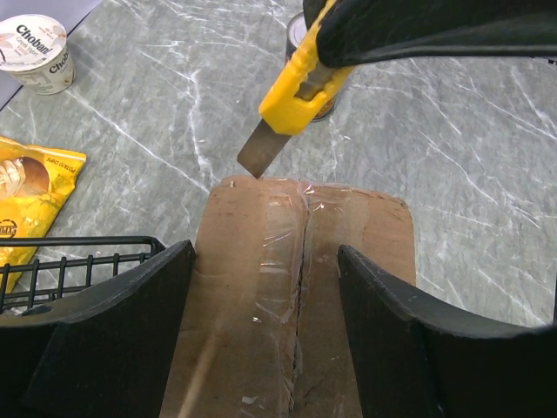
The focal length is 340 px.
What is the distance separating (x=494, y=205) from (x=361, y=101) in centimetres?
21.6

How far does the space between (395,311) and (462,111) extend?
0.48m

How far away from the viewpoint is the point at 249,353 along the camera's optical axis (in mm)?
134

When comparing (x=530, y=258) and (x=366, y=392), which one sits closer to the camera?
(x=366, y=392)

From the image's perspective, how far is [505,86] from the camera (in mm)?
492

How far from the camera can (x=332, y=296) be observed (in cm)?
14.4

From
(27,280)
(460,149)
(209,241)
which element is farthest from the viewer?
(460,149)

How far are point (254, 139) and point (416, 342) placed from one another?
0.340 ft

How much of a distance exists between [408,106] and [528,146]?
6.58 inches

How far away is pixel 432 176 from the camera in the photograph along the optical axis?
0.43m

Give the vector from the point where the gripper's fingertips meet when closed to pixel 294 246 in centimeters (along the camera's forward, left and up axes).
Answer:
(0.3, -1.4, 0.2)

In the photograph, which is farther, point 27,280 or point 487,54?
point 27,280

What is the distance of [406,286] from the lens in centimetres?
9.5

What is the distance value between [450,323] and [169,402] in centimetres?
10.9

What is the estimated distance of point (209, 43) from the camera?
0.50m

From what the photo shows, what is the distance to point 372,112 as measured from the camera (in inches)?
18.13

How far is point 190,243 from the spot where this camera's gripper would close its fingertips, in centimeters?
3.2

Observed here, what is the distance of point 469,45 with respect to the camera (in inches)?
3.88

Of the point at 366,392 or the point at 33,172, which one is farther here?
the point at 33,172

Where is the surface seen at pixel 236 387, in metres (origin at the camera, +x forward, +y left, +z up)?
(0.129, 0.016, -0.067)

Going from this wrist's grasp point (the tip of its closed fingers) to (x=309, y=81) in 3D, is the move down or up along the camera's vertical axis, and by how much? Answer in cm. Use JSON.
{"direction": "up", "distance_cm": 6.3}

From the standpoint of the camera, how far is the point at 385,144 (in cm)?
44.1

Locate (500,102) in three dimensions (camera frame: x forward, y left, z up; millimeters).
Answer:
(480, -318, 155)

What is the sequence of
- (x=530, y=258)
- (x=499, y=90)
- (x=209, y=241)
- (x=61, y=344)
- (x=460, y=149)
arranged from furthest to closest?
(x=499, y=90), (x=460, y=149), (x=530, y=258), (x=209, y=241), (x=61, y=344)

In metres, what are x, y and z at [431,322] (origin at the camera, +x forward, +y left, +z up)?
(0.067, -0.030, -0.022)

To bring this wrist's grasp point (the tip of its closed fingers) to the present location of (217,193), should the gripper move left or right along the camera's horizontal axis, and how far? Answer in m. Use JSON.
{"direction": "left", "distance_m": 0.023}

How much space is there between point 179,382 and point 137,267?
0.05 meters
